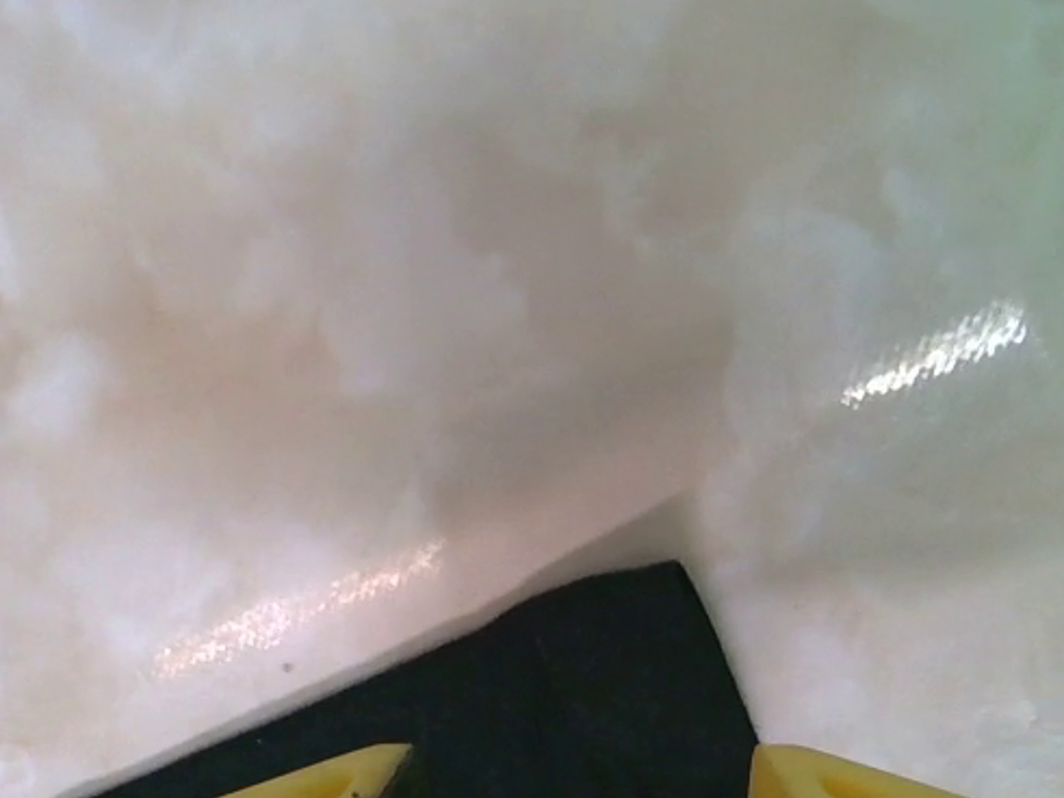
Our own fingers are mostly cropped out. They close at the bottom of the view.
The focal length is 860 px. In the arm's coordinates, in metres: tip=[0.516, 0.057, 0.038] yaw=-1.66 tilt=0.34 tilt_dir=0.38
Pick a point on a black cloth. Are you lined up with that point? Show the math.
Black cloth: at (584, 736)
Where the gripper would land: (614, 691)
Offset right in the image ≈ -0.004 m
Offset up in the image ≈ -0.007 m
Image right, in the arm's axes = (cos(yaw), sin(yaw)) = (cos(-1.66), sin(-1.66)) = (-0.089, -0.996)
Image up, in the arm's axes = (-sin(yaw), cos(yaw)) = (0.996, -0.089)
Move = offset right × image right + offset up × image up = -0.004 × (-0.089, -0.996) + (-0.007) × (0.996, -0.089) = (-0.007, 0.005) m
Target = tip + move = (0.516, 0.057) + (-0.007, 0.005) = (0.509, 0.062) m
Length of the move = √((-0.007)² + 0.005²) = 0.009 m
Lined up (within 0.02 m)? 0.009 < 0.02, so yes
